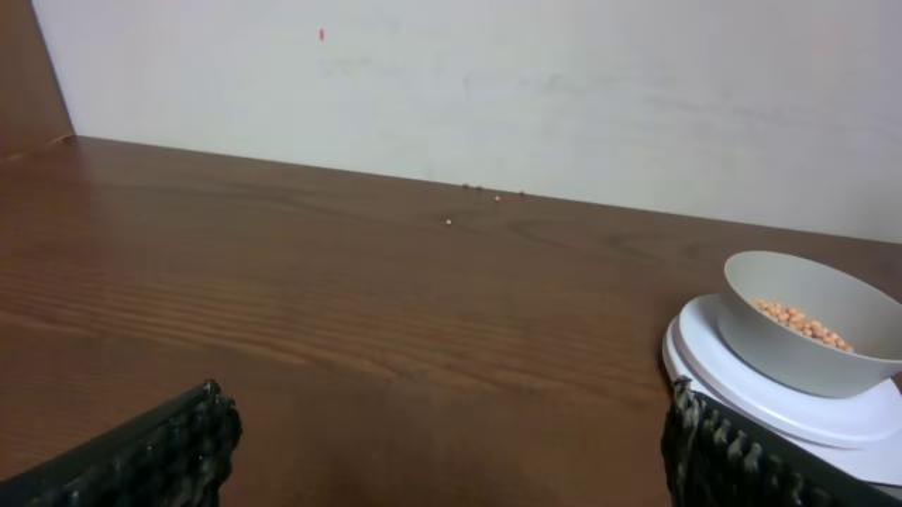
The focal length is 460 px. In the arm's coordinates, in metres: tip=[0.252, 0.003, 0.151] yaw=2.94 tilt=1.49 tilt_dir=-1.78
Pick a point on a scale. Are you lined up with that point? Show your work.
Scale: at (843, 428)
Where the gripper would land, going straight down: below the image
Offset right in the image ≈ 0.252 m
Offset up in the image ≈ 0.117 m
Image right, in the arm's axes = (cos(yaw), sin(yaw)) = (cos(2.94), sin(2.94)) = (-0.980, 0.200)
Image up, in the arm's axes = (-sin(yaw), cos(yaw)) = (-0.200, -0.980)
Move = offset right × image right + offset up × image up = 0.252 × (-0.980, 0.200) + 0.117 × (-0.200, -0.980) = (-0.270, -0.064) m
Goal = tip + move = (0.252, 0.003) + (-0.270, -0.064) = (-0.018, -0.061) m
Length of the move = √((-0.270)² + (-0.064)²) = 0.277 m
Lined up (within 0.02 m)? 0.277 ≥ 0.02, so no
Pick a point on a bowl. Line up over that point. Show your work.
Bowl: at (775, 276)
Where the gripper would land, going straight down: below the image
Offset right in the image ≈ 0.265 m
Offset up in the image ≈ 0.233 m
Image right, in the arm's axes = (cos(yaw), sin(yaw)) = (cos(2.94), sin(2.94)) = (-0.980, 0.200)
Image up, in the arm's axes = (-sin(yaw), cos(yaw)) = (-0.200, -0.980)
Move = offset right × image right + offset up × image up = 0.265 × (-0.980, 0.200) + 0.233 × (-0.200, -0.980) = (-0.306, -0.175) m
Goal = tip + move = (0.252, 0.003) + (-0.306, -0.175) = (-0.054, -0.172) m
Length of the move = √((-0.306)² + (-0.175)²) = 0.353 m
Lined up already (within 0.02 m)? 0.353 ≥ 0.02, so no
